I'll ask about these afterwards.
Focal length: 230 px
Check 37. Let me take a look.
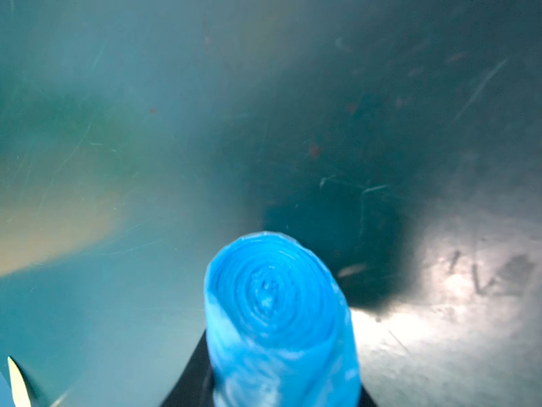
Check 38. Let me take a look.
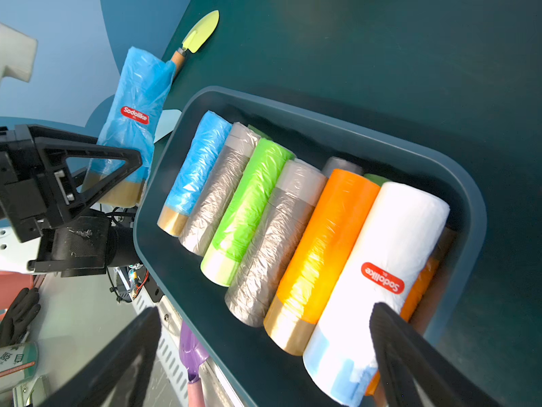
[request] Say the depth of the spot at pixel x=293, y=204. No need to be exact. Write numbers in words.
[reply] Twenty-one centimetres.
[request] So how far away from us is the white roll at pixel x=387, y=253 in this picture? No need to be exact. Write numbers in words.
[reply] Seventeen centimetres.
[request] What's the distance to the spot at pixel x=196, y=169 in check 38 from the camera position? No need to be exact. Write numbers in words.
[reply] Twenty-seven centimetres.
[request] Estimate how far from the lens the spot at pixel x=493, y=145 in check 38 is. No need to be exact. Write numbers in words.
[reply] Twenty-two centimetres.
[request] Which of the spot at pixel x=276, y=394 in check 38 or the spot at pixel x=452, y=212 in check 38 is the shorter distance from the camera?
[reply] The spot at pixel x=452, y=212 in check 38.
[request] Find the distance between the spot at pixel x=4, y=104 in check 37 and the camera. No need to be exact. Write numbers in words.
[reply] Fifteen centimetres.
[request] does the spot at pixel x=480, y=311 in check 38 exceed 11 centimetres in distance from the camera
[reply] Yes.
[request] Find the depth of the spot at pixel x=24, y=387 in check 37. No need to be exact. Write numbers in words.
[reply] Thirty-four centimetres.
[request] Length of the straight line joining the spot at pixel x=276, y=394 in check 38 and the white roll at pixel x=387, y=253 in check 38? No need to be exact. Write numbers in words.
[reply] Sixteen centimetres.
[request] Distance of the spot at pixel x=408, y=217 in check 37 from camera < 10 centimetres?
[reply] Yes.
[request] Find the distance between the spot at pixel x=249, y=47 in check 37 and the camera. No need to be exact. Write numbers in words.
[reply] Eight centimetres.
